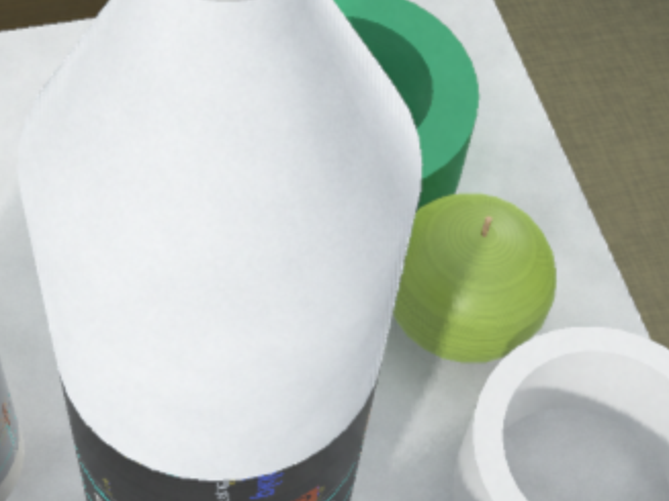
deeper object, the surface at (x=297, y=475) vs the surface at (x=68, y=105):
the surface at (x=297, y=475)
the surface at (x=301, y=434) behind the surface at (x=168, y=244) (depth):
6.3 cm
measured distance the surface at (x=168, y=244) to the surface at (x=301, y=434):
8.2 cm
